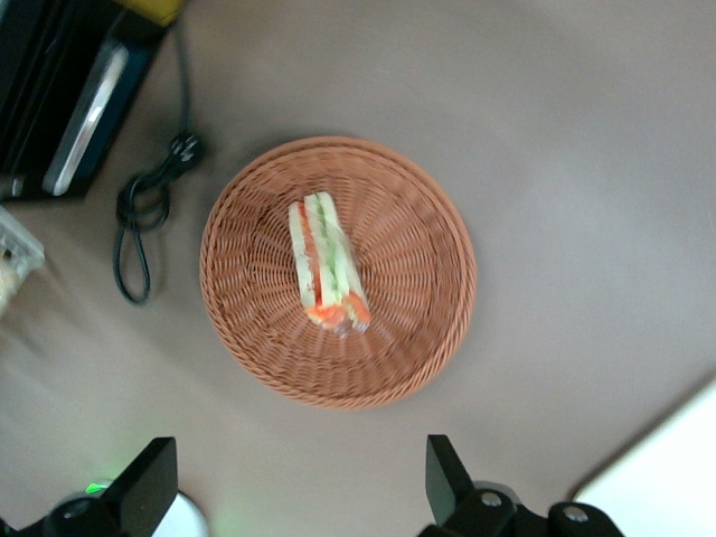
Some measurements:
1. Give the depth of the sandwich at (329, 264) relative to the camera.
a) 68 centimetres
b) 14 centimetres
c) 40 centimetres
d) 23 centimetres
c)
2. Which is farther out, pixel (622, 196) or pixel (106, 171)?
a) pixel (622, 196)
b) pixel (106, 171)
b)
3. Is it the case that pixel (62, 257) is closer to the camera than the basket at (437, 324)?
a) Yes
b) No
b)
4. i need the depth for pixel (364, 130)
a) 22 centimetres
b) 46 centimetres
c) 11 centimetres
b)
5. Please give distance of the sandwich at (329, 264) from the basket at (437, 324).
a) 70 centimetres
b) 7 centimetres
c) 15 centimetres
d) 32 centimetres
c)
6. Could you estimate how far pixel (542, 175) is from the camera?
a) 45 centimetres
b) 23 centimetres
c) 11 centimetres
a)
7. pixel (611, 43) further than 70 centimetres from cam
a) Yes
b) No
b)
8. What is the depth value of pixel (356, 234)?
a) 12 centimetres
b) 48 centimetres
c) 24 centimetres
b)
